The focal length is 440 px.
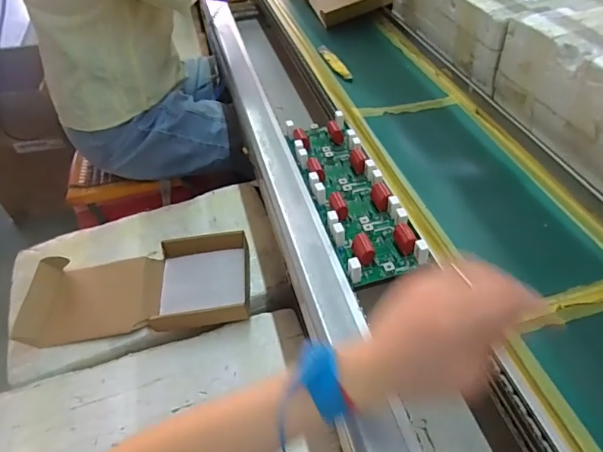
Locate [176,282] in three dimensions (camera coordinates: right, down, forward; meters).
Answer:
(-0.206, 0.093, 0.739)

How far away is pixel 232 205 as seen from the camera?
34.72 inches

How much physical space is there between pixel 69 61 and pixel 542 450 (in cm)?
98.7

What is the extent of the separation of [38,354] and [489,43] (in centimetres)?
95.1

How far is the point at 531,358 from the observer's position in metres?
0.363

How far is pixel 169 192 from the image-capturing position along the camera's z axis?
1.066m

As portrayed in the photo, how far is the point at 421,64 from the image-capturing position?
2.562ft

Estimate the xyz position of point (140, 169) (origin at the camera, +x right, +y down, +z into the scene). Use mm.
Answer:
(-362, -128, 1017)

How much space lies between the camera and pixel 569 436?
12.60 inches

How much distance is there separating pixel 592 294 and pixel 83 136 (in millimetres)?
975

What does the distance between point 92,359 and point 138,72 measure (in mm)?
573

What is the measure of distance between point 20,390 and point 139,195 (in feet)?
1.855

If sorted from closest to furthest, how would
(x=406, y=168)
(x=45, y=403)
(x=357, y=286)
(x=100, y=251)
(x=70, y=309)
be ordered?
(x=357, y=286) < (x=406, y=168) < (x=45, y=403) < (x=70, y=309) < (x=100, y=251)

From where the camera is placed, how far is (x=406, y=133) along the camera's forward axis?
62.5cm

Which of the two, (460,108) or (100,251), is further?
(100,251)

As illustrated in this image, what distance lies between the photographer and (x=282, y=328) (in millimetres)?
688

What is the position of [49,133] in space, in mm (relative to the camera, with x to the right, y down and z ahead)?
(-864, -317, 1567)

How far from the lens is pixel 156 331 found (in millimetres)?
690

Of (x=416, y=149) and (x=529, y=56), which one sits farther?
(x=529, y=56)

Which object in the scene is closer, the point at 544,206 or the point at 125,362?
the point at 544,206

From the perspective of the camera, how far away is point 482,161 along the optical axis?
0.570 m

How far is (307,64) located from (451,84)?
0.896ft

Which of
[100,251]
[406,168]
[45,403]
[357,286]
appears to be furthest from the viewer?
[100,251]
